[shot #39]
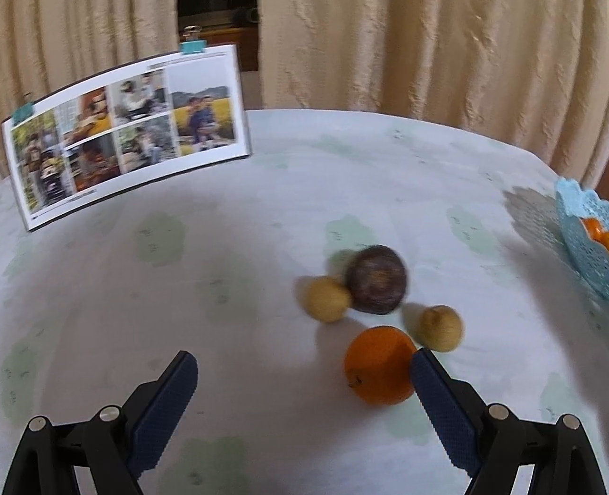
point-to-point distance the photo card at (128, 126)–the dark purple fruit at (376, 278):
0.293 meters
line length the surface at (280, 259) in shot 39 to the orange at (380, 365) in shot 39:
0.112 meters
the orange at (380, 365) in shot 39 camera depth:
0.116 meters
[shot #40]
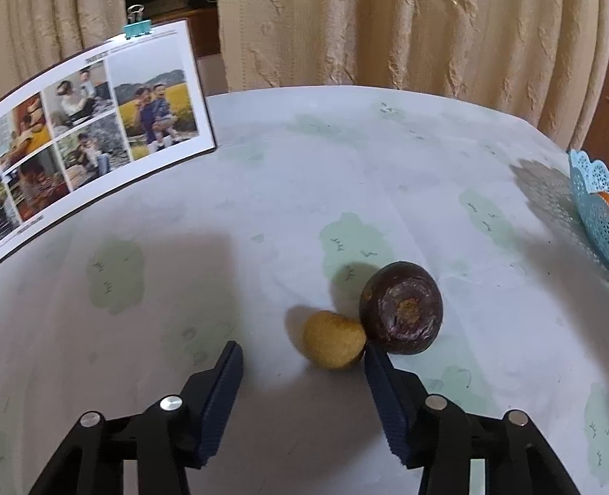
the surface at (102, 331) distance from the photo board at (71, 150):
0.176 meters
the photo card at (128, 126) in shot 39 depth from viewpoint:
0.255 meters
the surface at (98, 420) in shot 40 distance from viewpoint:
0.057 meters
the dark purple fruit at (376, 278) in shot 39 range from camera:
0.167 meters
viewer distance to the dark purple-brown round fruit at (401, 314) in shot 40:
0.119 meters
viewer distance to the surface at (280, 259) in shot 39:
0.206 meters
